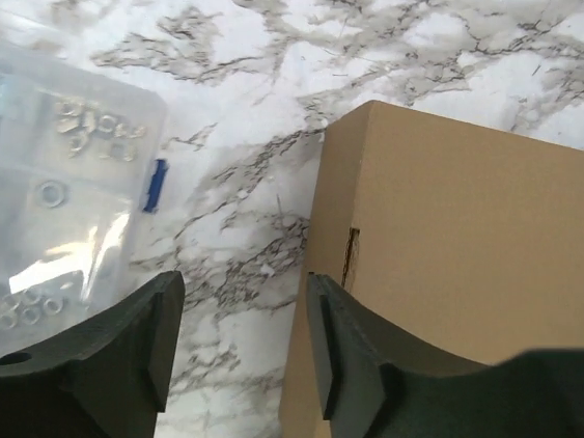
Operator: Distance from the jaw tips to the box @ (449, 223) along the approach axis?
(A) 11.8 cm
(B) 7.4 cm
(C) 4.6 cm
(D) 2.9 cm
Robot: (C)
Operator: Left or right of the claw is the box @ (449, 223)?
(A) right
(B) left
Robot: (A)
